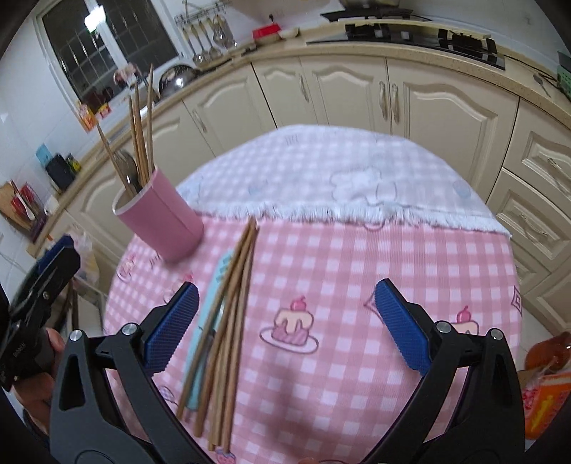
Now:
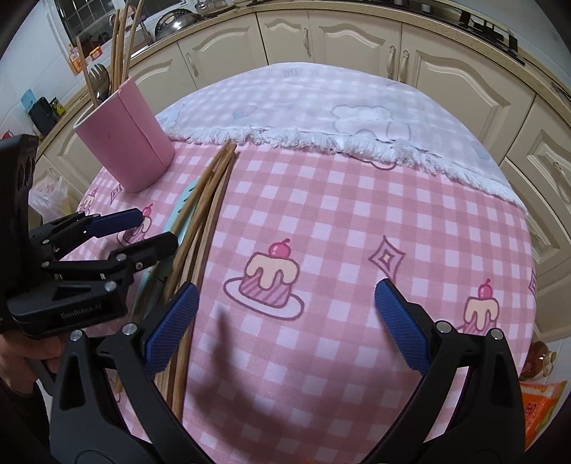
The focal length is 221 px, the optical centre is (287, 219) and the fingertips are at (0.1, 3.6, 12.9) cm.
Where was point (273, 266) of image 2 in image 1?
[295, 317]
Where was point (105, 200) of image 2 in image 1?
[146, 267]
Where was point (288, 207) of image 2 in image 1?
[302, 271]
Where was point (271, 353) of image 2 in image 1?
[297, 378]
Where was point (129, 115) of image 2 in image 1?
[163, 204]
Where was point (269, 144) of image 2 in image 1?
[282, 219]
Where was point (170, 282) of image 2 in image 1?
[218, 334]
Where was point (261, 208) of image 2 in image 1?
[282, 274]
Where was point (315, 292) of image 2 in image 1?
[326, 333]
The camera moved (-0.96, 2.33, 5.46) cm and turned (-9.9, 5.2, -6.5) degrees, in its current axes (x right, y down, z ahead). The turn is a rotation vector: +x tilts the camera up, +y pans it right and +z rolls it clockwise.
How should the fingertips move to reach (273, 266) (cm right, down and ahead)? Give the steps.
Match in image 1: (295, 317)
Lens distortion: small
Without the rotation = (295, 317) rotated by (9.9, -5.2, 6.5) degrees = (267, 274)
Disparity in y = 274 − 266 = 8 px, too small to triangulate
Depth ≈ 14.2 cm
Right of the camera = (x − centre x) × depth ÷ focal length = (273 − 287) × 14.2 ÷ 221 = -0.9 cm
Down from the camera = (y − centre y) × depth ÷ focal length = (266 − 219) × 14.2 ÷ 221 = 3.0 cm
From the fingertips = (right, down, depth) − fingertips = (-0.9, 3.0, 14.2) − (0.1, 3.6, 12.9) = (-1.0, -0.6, 1.3) cm
Is that point where the fingertips would close? maybe
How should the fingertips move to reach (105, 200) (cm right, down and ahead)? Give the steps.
Match in image 1: (146, 267)
Lens distortion: too large to triangulate
Depth ≈ 21.5 cm
Right of the camera ≈ -23.8 cm
Down from the camera ≈ -2.5 cm
From the fingertips = (right, down, depth) − fingertips = (-23.8, -2.5, 21.5) − (0.1, 3.6, 12.9) = (-23.9, -6.1, 8.6) cm
Is that point where the fingertips would close? no
